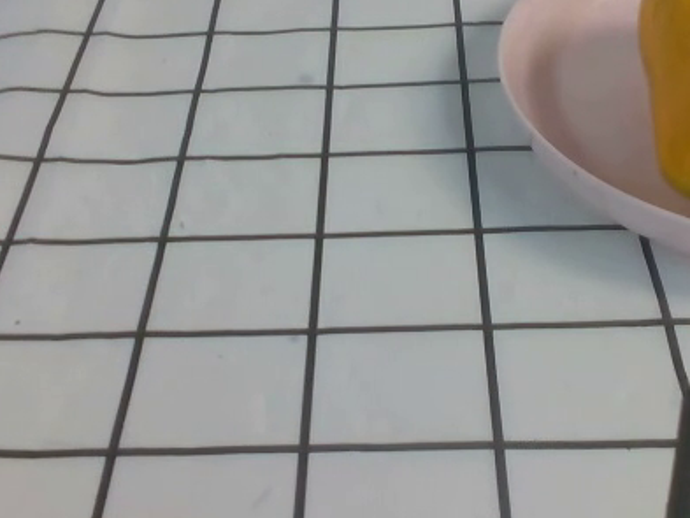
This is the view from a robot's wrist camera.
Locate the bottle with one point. Bottle not found
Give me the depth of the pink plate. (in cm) 36.7
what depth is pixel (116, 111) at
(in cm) 38.7
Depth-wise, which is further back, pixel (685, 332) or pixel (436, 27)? pixel (436, 27)
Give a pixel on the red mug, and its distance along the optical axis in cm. Not in this picture
